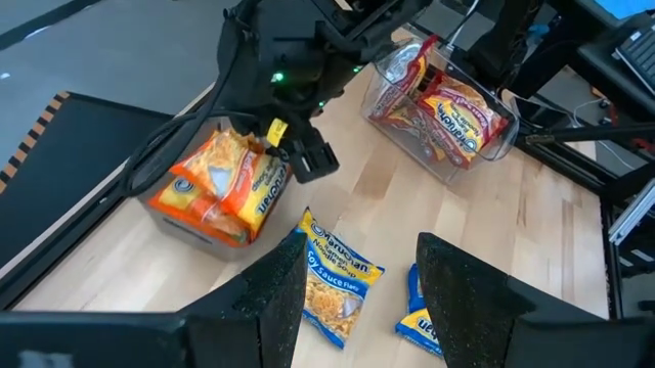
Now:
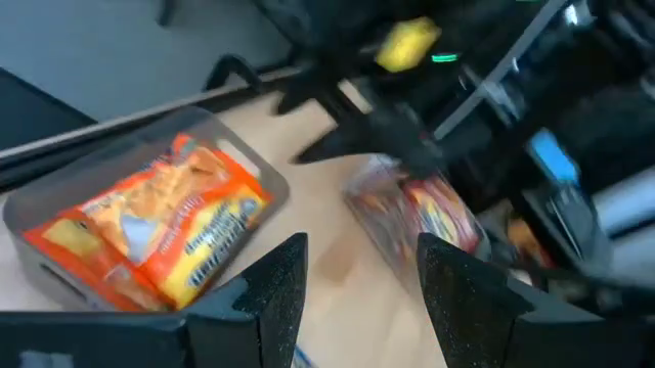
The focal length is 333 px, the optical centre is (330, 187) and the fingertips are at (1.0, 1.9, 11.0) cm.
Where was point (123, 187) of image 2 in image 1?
[204, 148]
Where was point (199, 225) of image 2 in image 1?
[257, 170]
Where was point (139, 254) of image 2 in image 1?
[223, 192]
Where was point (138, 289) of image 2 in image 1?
[225, 223]
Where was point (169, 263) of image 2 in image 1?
[242, 198]
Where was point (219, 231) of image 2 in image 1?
[271, 174]
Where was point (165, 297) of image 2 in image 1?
[243, 223]
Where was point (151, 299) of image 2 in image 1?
[234, 227]
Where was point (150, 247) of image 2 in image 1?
[229, 188]
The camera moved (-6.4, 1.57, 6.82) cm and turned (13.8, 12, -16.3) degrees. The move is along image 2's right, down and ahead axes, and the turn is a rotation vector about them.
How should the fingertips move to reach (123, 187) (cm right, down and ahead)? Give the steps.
Match in image 1: (204, 148)
Lens distortion: too large to triangulate
Depth: about 25.2 cm
Right of the camera: about -15.9 cm
Down from the camera: about 0.0 cm
Offset = (right, down, depth) - fingertips = (-15.9, 0.0, 25.2) - (1.0, 1.9, 11.0) = (-16.9, -1.9, 14.2) cm
Would closing now pinch that exact spot? no
